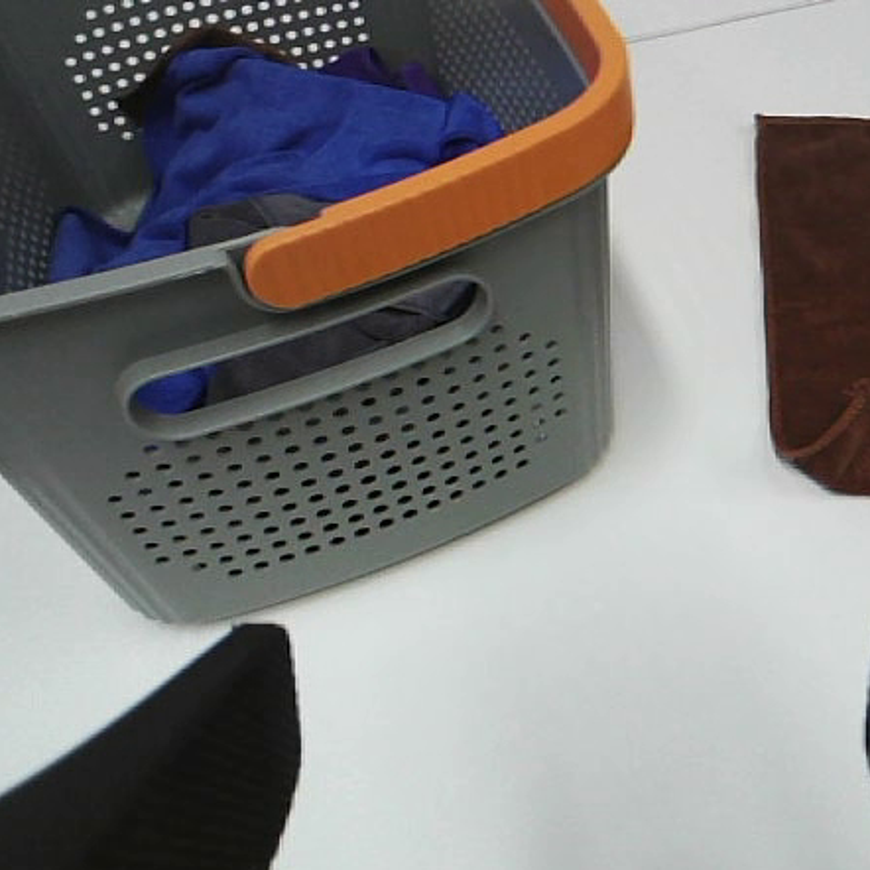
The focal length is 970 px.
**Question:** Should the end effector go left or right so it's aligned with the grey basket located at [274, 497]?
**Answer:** Left.

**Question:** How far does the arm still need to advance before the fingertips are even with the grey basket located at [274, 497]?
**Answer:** 0.229 meters.

